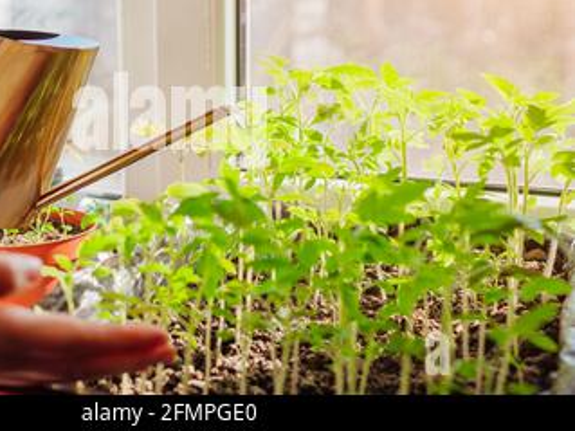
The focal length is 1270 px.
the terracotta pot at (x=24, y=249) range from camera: 1018 mm
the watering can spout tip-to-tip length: 172 mm
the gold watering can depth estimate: 950 mm
